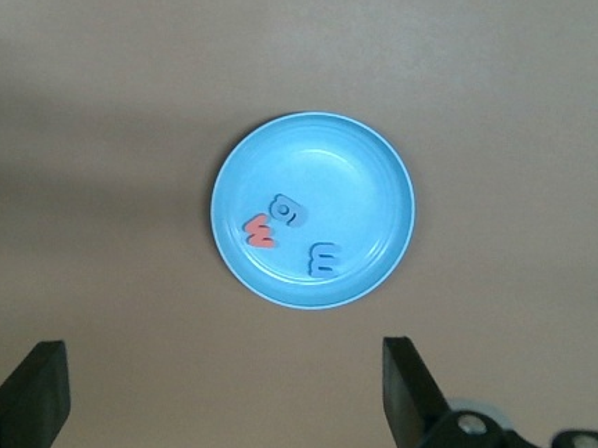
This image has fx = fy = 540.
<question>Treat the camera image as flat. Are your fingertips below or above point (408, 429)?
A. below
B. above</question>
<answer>B</answer>
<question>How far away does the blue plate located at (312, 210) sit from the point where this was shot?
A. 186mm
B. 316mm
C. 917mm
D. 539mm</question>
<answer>D</answer>
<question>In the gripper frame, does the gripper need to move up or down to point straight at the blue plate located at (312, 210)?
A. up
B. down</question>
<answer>B</answer>
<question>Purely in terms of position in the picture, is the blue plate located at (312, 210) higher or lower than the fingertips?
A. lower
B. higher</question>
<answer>B</answer>
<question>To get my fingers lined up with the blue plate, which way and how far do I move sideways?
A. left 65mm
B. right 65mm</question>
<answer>B</answer>
